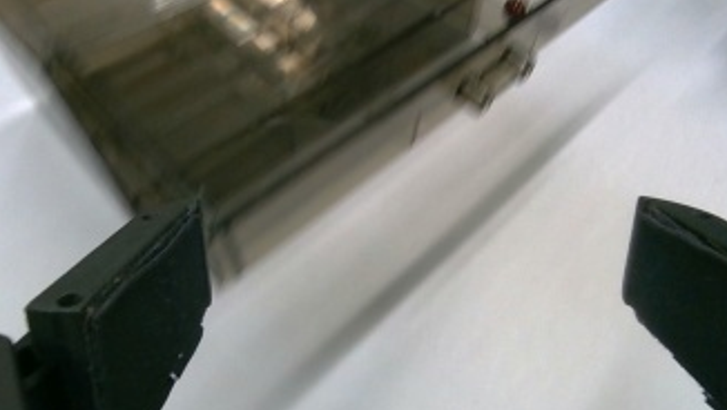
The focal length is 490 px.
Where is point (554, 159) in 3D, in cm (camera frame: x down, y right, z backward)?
(-2.5, 10.2, -25.9)

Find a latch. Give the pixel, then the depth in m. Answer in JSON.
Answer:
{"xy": [493, 76], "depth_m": 0.170}

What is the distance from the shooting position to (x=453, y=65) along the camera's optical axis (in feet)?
0.503

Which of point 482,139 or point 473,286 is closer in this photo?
point 473,286

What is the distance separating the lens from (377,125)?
141 mm

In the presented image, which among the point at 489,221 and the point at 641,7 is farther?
the point at 641,7

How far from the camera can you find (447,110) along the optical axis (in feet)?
0.561

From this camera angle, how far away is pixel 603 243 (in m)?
0.229

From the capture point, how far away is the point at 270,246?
0.464ft

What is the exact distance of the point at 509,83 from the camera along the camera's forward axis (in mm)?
174

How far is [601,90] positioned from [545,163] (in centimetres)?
7.7

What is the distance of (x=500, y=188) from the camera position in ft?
0.810

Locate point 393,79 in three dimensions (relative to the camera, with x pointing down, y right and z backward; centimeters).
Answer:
(-7.4, 1.8, -28.2)

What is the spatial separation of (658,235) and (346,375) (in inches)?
5.44

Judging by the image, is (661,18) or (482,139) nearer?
(482,139)

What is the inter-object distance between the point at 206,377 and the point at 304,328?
0.042m

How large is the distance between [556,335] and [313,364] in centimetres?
10.1

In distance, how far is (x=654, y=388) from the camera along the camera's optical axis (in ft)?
0.624
